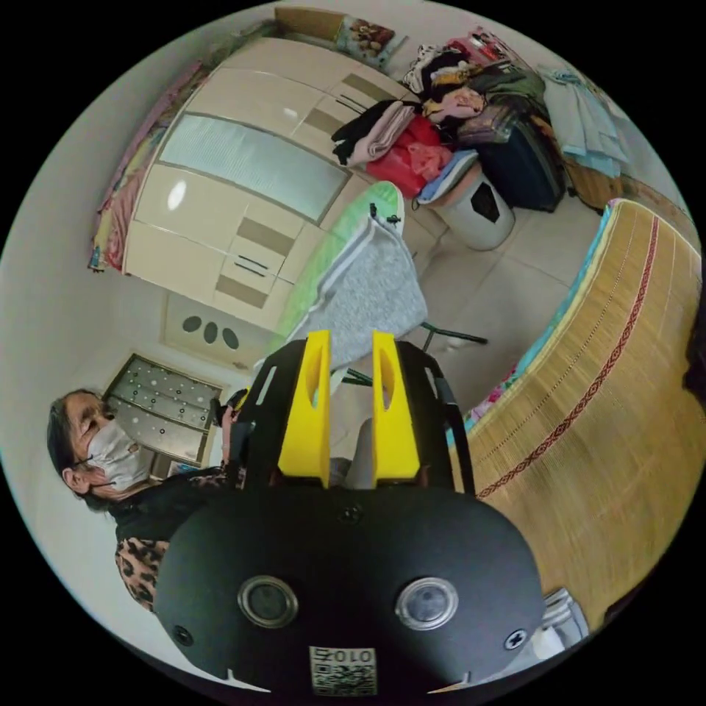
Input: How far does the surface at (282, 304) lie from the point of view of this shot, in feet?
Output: 5.0 feet
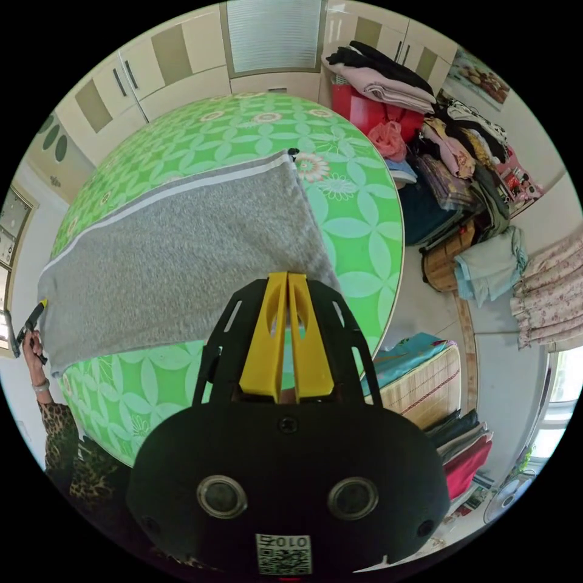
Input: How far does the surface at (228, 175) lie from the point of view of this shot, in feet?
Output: 0.8 feet
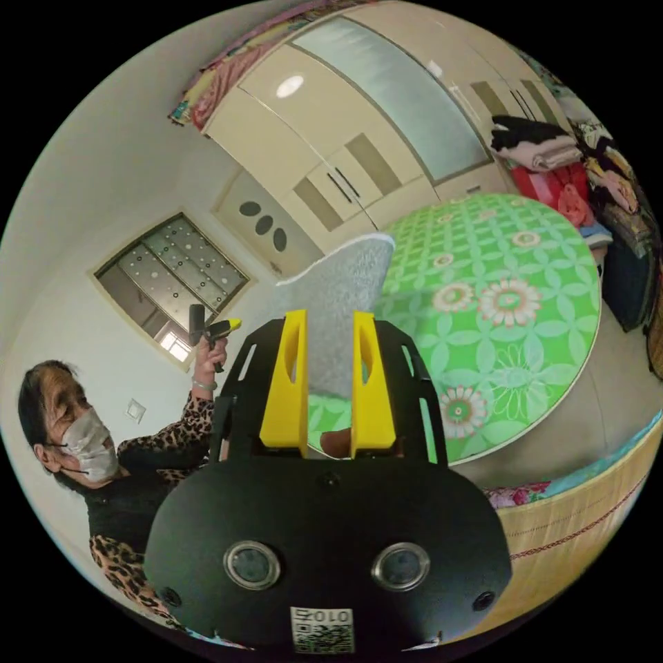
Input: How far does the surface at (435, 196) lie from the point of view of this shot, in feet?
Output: 2.9 feet
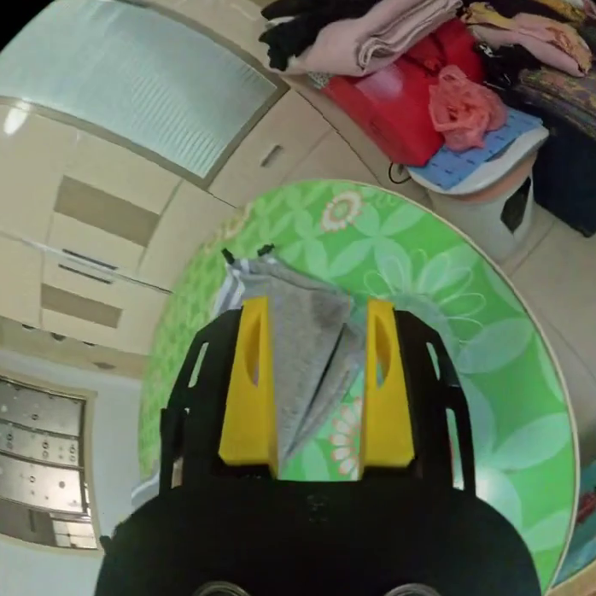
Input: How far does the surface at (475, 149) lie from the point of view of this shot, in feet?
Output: 1.5 feet
